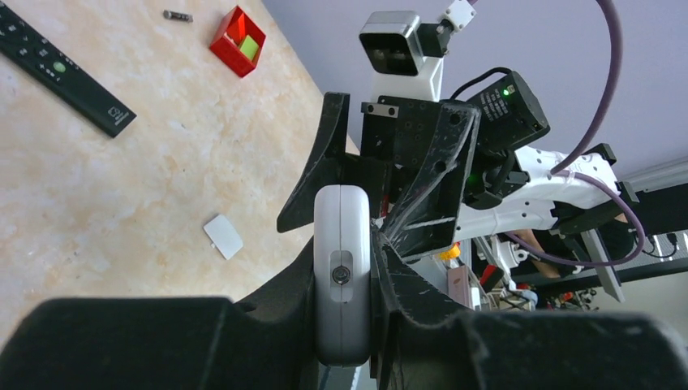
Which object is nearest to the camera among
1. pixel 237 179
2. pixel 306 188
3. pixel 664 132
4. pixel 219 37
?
pixel 306 188

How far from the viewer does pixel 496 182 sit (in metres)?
0.36

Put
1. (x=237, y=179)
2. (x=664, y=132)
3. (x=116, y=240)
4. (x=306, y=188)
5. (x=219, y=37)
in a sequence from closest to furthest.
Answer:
(x=306, y=188)
(x=116, y=240)
(x=237, y=179)
(x=219, y=37)
(x=664, y=132)

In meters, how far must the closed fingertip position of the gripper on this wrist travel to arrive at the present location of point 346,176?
0.15

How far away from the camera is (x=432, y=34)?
0.24m

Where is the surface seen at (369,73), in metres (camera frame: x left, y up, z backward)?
(-0.043, 0.265, -0.766)

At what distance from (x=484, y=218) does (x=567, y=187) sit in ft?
0.41

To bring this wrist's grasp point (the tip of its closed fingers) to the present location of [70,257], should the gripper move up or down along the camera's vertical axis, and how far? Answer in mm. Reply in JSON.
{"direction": "down", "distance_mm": 33}

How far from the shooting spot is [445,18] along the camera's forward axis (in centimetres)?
24.4

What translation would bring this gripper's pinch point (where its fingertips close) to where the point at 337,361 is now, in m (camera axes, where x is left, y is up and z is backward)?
(0.003, -0.026, 0.053)

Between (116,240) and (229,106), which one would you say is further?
(229,106)

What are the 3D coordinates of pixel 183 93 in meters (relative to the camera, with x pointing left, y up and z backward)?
(0.213, 0.131, -0.448)

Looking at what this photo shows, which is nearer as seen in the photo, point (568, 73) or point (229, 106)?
point (229, 106)

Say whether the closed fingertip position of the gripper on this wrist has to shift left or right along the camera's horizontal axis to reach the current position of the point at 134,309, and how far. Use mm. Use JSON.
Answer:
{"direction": "left", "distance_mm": 21}

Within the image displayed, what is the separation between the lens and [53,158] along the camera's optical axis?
0.30 m

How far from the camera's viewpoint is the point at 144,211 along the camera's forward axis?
0.35 metres

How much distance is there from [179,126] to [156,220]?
5.02 inches

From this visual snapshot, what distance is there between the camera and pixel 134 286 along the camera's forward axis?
0.32 metres

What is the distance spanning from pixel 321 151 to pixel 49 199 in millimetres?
234

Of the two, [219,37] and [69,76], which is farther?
[219,37]

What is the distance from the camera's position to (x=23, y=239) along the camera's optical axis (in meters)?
0.27

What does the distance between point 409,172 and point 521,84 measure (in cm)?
12.1

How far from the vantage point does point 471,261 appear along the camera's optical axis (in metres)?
1.11

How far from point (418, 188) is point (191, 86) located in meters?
0.38

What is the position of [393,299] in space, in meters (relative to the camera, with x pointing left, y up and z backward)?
(-0.011, -0.025, -0.084)

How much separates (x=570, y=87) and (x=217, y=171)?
68.1cm

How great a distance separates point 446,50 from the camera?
0.818ft
